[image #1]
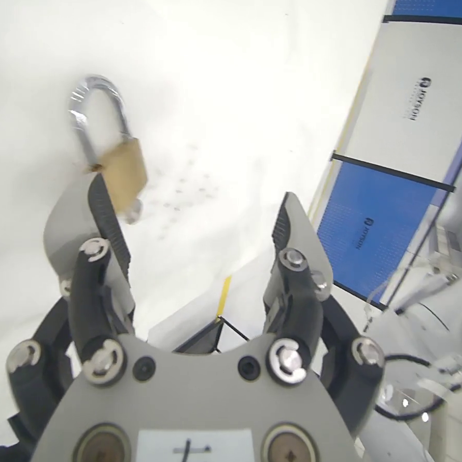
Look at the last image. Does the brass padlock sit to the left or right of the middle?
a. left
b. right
a. left
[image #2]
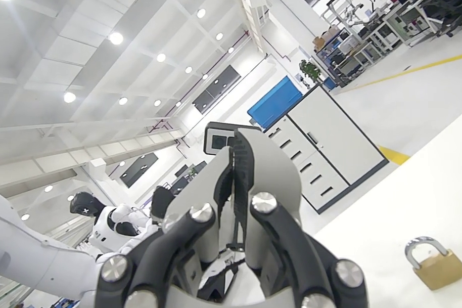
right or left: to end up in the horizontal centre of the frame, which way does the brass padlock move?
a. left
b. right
a. left
